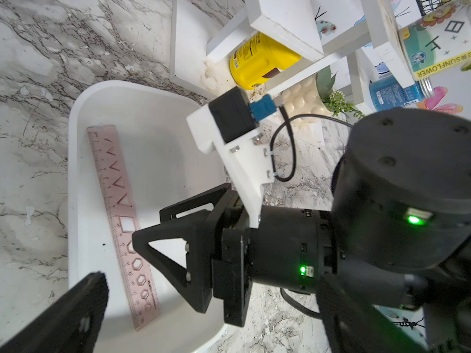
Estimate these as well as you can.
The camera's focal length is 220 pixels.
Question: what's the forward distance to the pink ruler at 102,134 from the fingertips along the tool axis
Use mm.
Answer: The forward offset of the pink ruler at 102,134 from the gripper's fingertips along the tool axis is 176 millimetres.

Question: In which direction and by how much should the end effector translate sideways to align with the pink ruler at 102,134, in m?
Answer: The left/right displacement of the pink ruler at 102,134 relative to the tool tip is 0.123 metres to the left.

